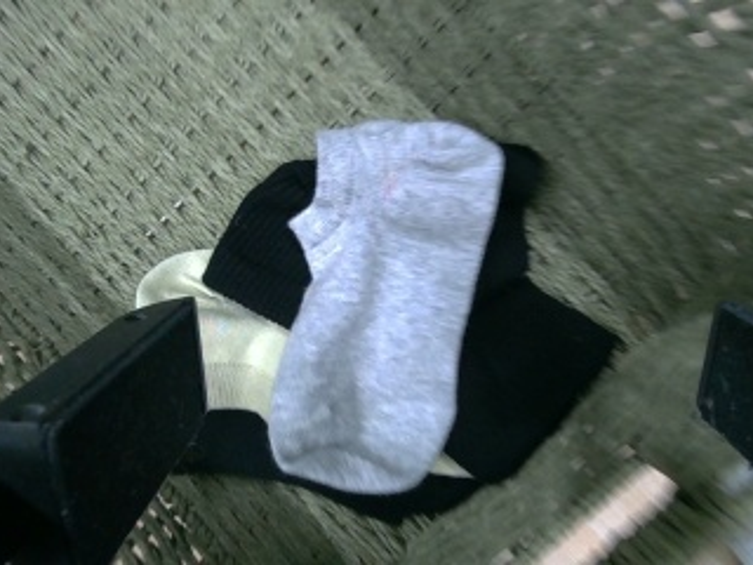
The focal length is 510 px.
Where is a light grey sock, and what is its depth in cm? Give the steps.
Pixel: (391, 229)
Endpoints: (338, 486), (412, 124)
Span in the image = √((412 - 338)² + (486 - 124)²) = 369 px
Actual span ≈ 12.8 cm
Depth = focal length × actual span / span in the image = 510 × 12.8 / 369 = 17.7 cm
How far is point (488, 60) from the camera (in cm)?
22.1
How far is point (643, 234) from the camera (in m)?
0.214
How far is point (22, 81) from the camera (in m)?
0.236
